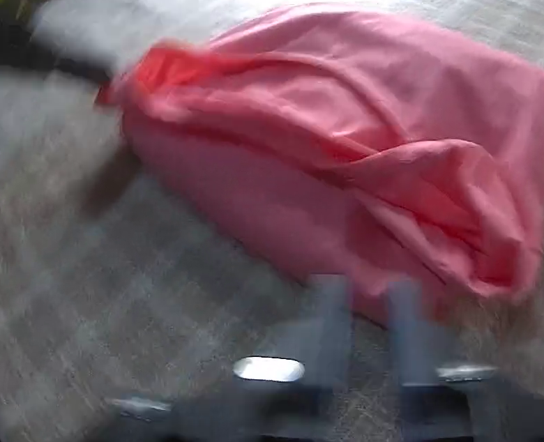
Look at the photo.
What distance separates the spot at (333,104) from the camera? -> 23.6 centimetres
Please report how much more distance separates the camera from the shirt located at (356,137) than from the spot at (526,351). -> 5.4 centimetres
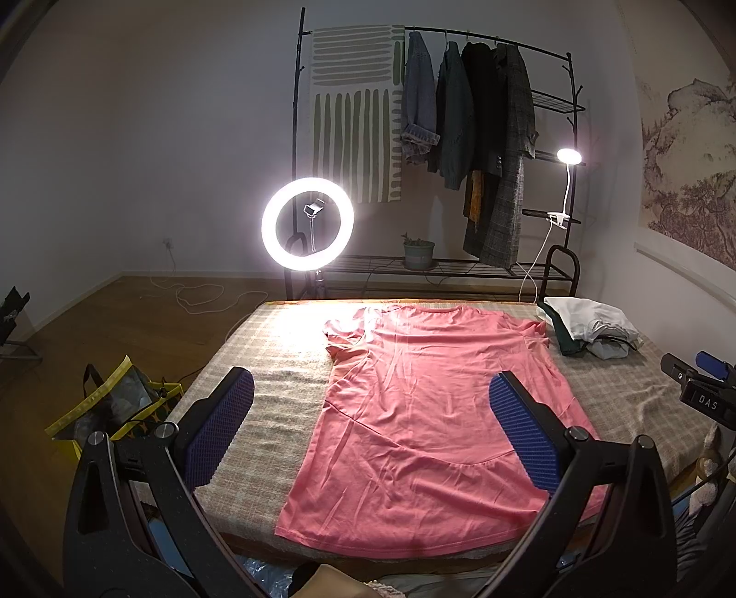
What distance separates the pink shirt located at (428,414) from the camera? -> 40.5 centimetres
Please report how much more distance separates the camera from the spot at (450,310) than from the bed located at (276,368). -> 18.8 centimetres
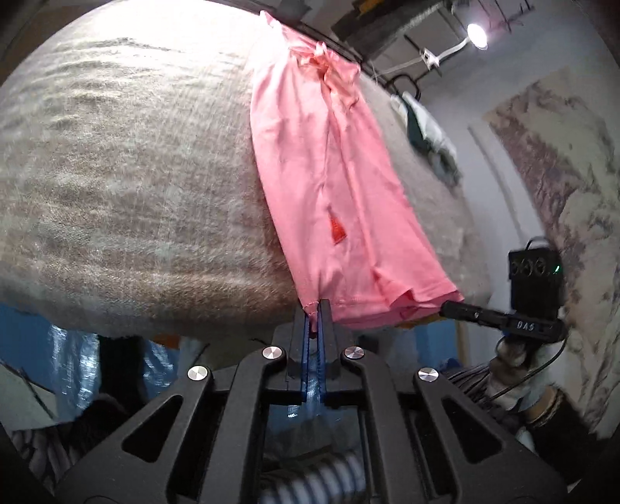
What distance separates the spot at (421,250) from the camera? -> 26.2 centimetres
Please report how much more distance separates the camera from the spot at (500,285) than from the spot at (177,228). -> 78.6 centimetres
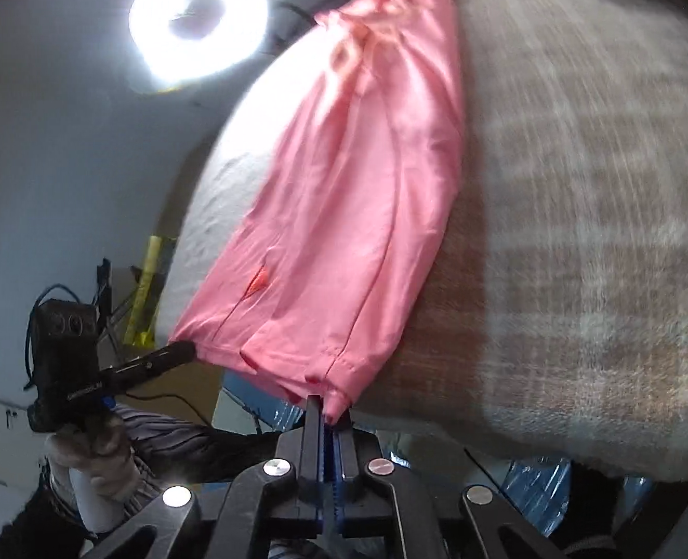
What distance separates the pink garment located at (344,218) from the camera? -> 19.6 centimetres
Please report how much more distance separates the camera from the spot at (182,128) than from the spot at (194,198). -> 161.4 centimetres
